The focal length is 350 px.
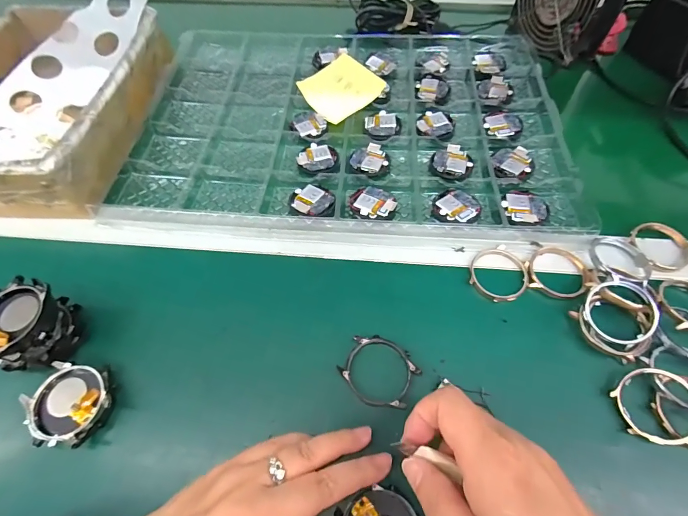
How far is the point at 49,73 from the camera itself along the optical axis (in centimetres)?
39.3

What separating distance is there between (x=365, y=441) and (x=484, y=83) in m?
0.408

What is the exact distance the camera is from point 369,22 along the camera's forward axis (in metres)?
0.490

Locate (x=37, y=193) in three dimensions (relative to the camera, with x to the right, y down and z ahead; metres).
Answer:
(-0.258, -0.054, 0.299)

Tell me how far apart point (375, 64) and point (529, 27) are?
0.720ft

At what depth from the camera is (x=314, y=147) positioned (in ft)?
1.221

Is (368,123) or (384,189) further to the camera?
(368,123)

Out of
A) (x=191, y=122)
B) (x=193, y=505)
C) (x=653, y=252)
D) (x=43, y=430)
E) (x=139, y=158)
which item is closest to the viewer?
(x=193, y=505)

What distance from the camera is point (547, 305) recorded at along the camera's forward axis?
28.2 centimetres

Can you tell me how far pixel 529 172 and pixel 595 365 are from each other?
0.182 m

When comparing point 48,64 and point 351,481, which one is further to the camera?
point 48,64

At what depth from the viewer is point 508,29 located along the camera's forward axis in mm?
512

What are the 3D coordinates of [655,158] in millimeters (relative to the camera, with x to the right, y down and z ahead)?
(470, -151, 535)

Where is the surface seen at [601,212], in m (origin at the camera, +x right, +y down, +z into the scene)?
(0.463, -0.082, 0.636)

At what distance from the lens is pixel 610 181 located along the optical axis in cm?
60.5

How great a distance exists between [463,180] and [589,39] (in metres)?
0.287

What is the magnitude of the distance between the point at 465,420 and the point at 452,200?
20.6 cm

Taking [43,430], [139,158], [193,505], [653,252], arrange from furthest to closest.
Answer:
1. [139,158]
2. [653,252]
3. [43,430]
4. [193,505]

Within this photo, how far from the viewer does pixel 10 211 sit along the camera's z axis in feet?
1.065

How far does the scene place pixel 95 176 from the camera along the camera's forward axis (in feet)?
1.069

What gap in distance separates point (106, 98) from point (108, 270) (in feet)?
0.541

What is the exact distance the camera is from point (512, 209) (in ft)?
1.042

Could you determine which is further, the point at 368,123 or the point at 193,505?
the point at 368,123
